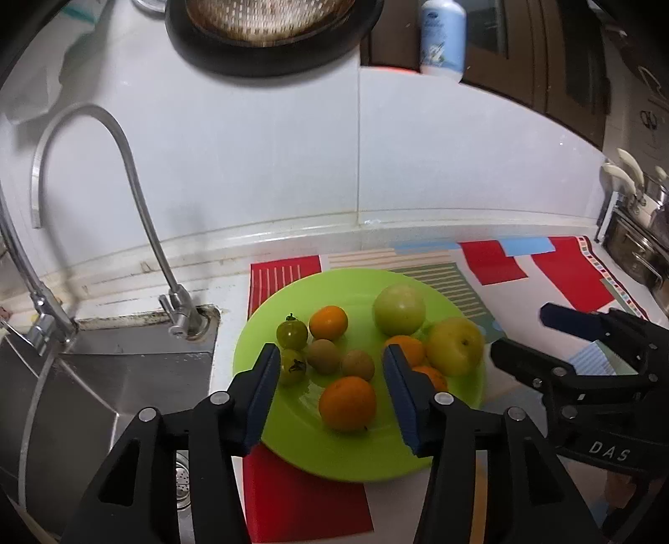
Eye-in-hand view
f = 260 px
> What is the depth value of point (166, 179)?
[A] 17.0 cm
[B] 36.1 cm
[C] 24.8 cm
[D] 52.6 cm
[C]
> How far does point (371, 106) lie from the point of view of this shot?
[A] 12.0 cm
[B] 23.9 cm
[B]
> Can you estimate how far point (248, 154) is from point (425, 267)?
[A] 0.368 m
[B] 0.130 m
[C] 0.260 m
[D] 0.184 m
[C]
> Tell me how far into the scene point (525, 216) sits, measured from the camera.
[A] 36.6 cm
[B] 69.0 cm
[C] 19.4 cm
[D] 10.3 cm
[A]
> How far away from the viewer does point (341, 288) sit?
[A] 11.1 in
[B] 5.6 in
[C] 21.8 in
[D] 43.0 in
[A]
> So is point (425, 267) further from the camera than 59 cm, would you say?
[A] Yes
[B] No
[B]
